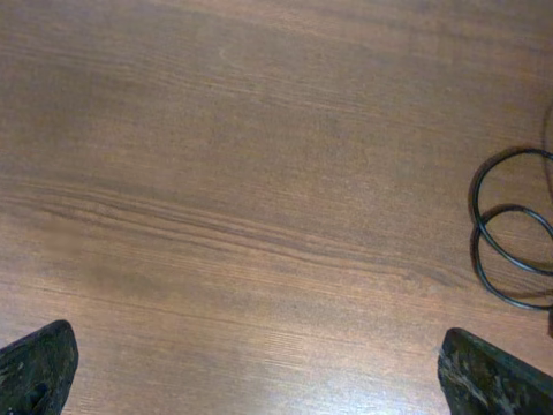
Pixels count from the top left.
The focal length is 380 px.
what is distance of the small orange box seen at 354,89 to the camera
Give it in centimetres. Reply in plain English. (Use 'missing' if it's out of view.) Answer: missing
What is the depth value of the surface at 351,42? Give it in centimetres. Reply in plain English. Answer: The z-distance from the camera to the surface at 351,42 is 46.5 centimeters.
Along the viewing direction, how far away is the surface at 383,254? Give it in centimetres. Reply in plain English. Answer: The image puts the surface at 383,254 at a depth of 40.1 centimeters.
If I'm looking through this camera, how far away is the table seen at 186,174? Give it in centimetres. Reply in plain English. (Use 'missing' if it's out of view.) Answer: The table seen at 186,174 appears at a camera distance of 39.0 centimeters.
